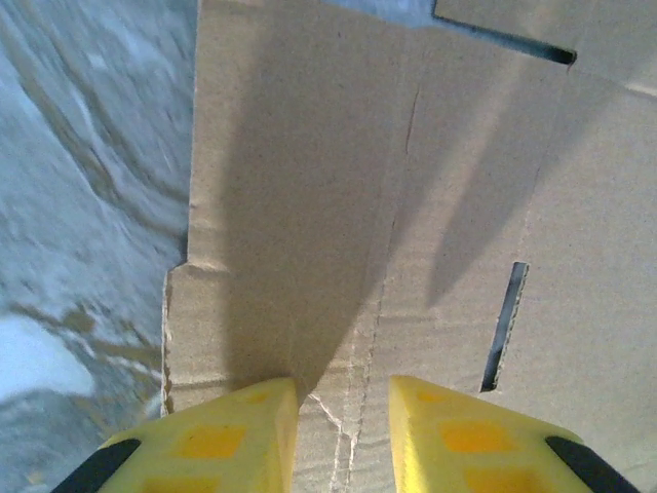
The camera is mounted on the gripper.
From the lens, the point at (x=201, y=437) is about 6.5 cm away.
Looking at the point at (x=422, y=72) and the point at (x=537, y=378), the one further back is the point at (x=537, y=378).
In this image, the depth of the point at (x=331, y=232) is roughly 8.6 cm.
